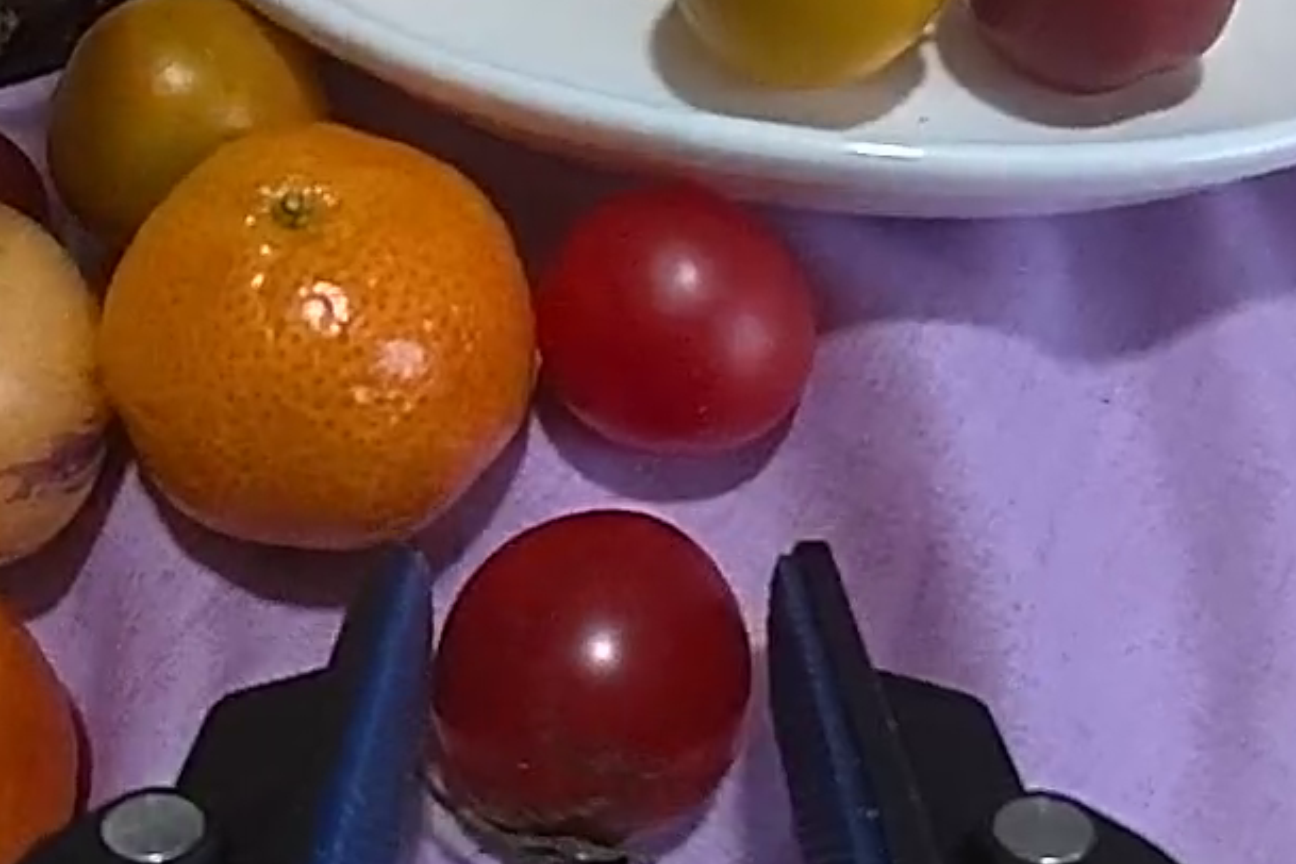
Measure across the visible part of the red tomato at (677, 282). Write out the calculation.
Physical span ≈ 3.0 cm
Edges: (677, 186), (677, 452)
Apparent span = 452 − 186 = 266 px
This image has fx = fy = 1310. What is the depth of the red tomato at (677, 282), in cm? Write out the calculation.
Distance = focal length × physical span / apparent span = 1310 × 3.0 / 266 = 14.8 cm
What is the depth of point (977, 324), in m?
0.16
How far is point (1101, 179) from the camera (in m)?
0.13
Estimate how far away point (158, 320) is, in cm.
13.0
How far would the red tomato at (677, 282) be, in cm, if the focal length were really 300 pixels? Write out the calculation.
Distance = focal length × physical span / apparent span = 300 × 3.0 / 266 = 3.4 cm
